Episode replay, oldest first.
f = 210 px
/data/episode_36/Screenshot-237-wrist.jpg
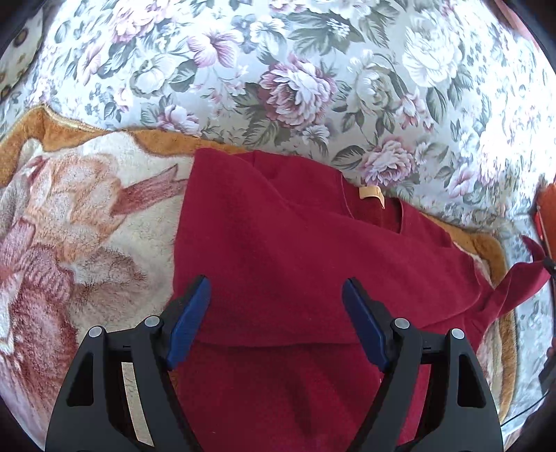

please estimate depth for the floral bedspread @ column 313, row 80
19.1 centimetres
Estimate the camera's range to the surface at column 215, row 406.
9.2 centimetres
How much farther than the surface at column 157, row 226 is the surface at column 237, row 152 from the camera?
7.8 centimetres
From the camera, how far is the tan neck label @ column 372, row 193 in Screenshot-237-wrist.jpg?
24.8 centimetres
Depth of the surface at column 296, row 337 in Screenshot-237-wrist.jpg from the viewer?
12.8 centimetres
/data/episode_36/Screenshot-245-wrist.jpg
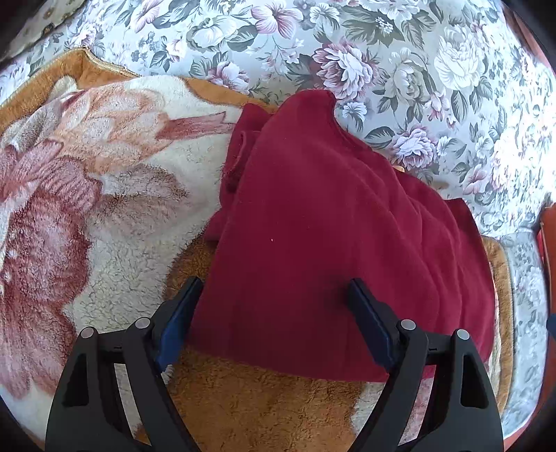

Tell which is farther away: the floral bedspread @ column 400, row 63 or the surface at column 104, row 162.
the floral bedspread @ column 400, row 63
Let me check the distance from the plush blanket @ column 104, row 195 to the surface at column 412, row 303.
23.6 centimetres
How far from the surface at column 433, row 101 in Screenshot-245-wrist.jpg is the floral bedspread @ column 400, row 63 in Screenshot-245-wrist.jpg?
7.3 centimetres
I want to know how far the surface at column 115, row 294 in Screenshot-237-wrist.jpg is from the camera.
12.4 centimetres
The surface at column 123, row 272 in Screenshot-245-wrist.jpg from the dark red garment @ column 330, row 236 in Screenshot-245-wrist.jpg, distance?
12.6 centimetres
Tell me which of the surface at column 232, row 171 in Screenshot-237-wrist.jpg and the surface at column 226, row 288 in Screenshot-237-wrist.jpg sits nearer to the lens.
the surface at column 226, row 288 in Screenshot-237-wrist.jpg
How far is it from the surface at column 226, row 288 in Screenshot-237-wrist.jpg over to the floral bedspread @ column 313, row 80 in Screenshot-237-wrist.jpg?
22.1 centimetres
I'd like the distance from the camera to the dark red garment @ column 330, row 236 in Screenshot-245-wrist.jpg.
12.1 centimetres
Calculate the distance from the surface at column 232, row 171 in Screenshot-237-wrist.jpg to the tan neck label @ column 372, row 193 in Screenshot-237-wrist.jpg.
17.6 centimetres
